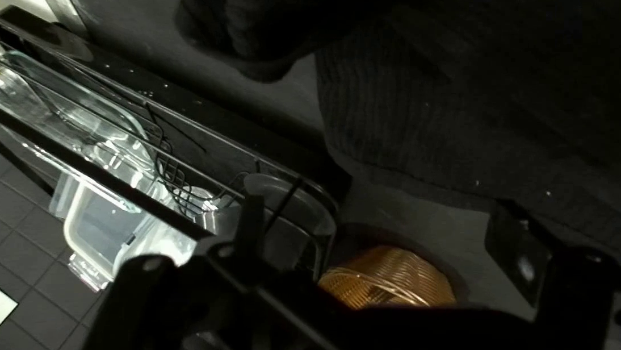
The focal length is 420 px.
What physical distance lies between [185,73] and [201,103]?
41 millimetres

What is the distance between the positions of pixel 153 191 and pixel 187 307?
14.19 inches

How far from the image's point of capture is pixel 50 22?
0.381 meters

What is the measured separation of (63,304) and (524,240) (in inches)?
41.21

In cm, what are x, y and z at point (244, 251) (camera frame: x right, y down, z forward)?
(-1.9, 2.1, 11.7)

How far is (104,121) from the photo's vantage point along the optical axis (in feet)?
1.282

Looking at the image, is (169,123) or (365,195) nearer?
(169,123)

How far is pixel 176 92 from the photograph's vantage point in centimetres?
33.5

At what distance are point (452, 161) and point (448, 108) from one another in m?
0.038

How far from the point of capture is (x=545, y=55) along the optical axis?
17.0 centimetres

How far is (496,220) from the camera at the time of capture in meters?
0.156

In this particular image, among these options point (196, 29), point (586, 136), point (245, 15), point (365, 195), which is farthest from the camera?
point (365, 195)

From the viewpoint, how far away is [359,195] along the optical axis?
0.378 metres

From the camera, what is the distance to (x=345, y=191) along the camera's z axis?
336 mm

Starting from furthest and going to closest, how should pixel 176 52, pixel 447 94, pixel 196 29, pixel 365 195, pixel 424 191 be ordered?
pixel 365 195
pixel 176 52
pixel 424 191
pixel 447 94
pixel 196 29

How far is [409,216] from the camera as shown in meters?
0.361

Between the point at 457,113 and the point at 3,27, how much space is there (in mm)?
396

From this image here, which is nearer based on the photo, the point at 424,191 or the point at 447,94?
the point at 447,94

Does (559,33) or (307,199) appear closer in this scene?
(559,33)

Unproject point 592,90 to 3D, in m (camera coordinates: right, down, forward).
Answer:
(0.115, -0.035, 0.171)

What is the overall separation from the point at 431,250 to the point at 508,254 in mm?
250

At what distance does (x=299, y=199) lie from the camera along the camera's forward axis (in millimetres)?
302

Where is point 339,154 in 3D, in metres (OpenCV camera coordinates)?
(0.020, -0.014, 0.292)
